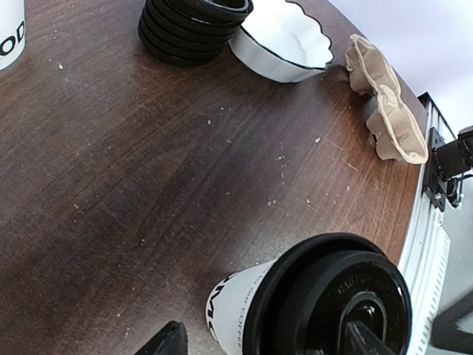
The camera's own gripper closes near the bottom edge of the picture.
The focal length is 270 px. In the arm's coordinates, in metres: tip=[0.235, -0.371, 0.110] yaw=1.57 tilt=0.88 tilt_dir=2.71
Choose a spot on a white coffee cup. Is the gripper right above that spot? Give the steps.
White coffee cup: pixel (229, 312)
Spot straight below the gripper: (264, 337)
Error right in the picture ≈ 0.000 m
Error up in the picture ≈ 0.007 m
Picture right, in the arm's axes = (cos(yaw), sin(yaw)) = (cos(1.57), sin(1.57)) = (0.001, 1.000)
Picture up, in the arm's axes = (-sin(yaw), cos(yaw)) = (-1.000, 0.001)
Move = error right * picture right + error up * picture up = 0.000 * (0.001, 1.000) + 0.007 * (-1.000, 0.001) = (-0.007, 0.000) m
New position = tip + move = (0.235, -0.371) + (-0.007, 0.000) = (0.228, -0.371) m
Length of the move = sqrt((-0.007)^2 + 0.000^2) = 0.007 m
Lined up (within 0.02 m)? 0.007 < 0.02, so yes
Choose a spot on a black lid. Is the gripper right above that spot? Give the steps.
Black lid: pixel (298, 318)
Spot straight below the gripper: (264, 337)
Error right in the picture ≈ 0.003 m
Error up in the picture ≈ 0.009 m
Picture right, in the arm's axes = (cos(yaw), sin(yaw)) = (cos(1.57), sin(1.57)) = (0.001, 1.000)
Picture up, in the arm's axes = (-sin(yaw), cos(yaw)) = (-1.000, 0.001)
Move = error right * picture right + error up * picture up = 0.003 * (0.001, 1.000) + 0.009 * (-1.000, 0.001) = (-0.009, 0.003) m
New position = tip + move = (0.235, -0.371) + (-0.009, 0.003) = (0.226, -0.368) m
Length of the move = sqrt((-0.009)^2 + 0.003^2) = 0.009 m
Lined up (within 0.02 m)? 0.009 < 0.02, so yes
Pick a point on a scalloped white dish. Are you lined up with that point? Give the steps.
Scalloped white dish: pixel (282, 36)
Spot straight below the gripper: (264, 337)
Error right in the picture ≈ 0.072 m
Error up in the picture ≈ 0.324 m
Picture right, in the arm's axes = (cos(yaw), sin(yaw)) = (cos(1.57), sin(1.57)) = (0.001, 1.000)
Picture up, in the arm's axes = (-sin(yaw), cos(yaw)) = (-1.000, 0.001)
Move = error right * picture right + error up * picture up = 0.072 * (0.001, 1.000) + 0.324 * (-1.000, 0.001) = (-0.324, 0.072) m
New position = tip + move = (0.235, -0.371) + (-0.324, 0.072) = (-0.089, -0.299) m
Length of the move = sqrt((-0.324)^2 + 0.072^2) = 0.332 m
Lined up (within 0.02 m)? 0.332 >= 0.02, so no
